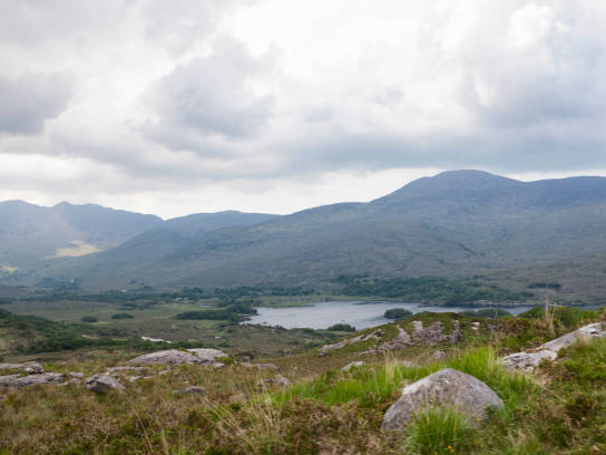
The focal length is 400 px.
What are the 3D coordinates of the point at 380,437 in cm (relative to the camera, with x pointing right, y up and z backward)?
(103, -279, -528)

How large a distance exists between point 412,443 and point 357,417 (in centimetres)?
100

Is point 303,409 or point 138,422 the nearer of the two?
point 303,409

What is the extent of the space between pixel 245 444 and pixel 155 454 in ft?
4.65

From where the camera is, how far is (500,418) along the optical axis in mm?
5633

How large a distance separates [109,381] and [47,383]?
12.5ft

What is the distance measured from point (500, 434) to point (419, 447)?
1111 millimetres

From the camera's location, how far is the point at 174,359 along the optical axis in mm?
30713

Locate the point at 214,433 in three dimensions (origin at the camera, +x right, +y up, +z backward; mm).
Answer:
(-1328, -3081, -5906)

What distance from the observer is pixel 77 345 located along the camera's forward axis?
72274mm

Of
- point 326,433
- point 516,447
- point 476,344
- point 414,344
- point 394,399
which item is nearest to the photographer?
point 516,447

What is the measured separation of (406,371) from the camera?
8296 mm

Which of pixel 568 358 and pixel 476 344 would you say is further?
pixel 476 344

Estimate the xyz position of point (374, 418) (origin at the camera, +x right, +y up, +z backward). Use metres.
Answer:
(1.09, -2.90, -6.02)

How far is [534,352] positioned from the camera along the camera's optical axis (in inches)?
408

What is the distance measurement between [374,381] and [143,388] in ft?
49.7

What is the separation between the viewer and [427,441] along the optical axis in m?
5.14

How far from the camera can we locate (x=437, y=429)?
5145 millimetres

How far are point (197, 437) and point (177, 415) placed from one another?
1551 millimetres

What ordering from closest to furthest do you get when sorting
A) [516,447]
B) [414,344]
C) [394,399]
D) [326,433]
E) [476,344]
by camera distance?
[516,447] < [326,433] < [394,399] < [476,344] < [414,344]

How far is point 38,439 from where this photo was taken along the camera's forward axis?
7.53 metres

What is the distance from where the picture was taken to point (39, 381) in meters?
19.5

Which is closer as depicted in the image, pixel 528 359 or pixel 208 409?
pixel 208 409
